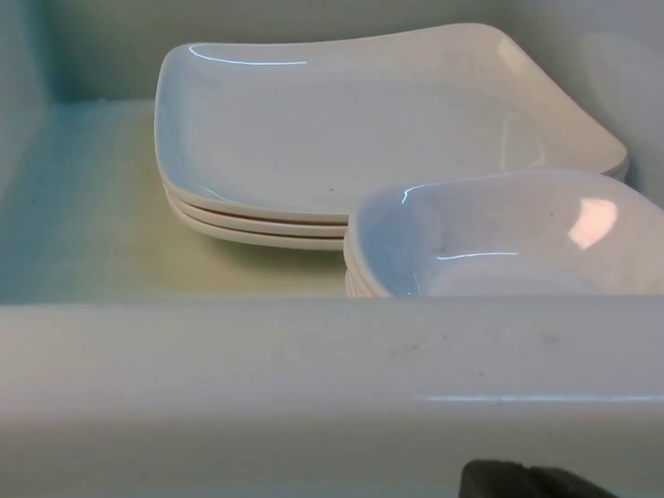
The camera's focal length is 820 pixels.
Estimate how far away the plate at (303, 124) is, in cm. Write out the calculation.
Actual size: about 23.3 cm
Edge pixels: (156, 141), (581, 109)
Apparent size = sqrt((581 - 156)^2 + (141 - 109)^2) = 426 px
Depth = focal length * actual size / apparent size = 820 * 23.3 / 426 = 44.8 cm
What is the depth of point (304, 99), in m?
0.516
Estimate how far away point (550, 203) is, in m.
0.341
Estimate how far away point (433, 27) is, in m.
0.564
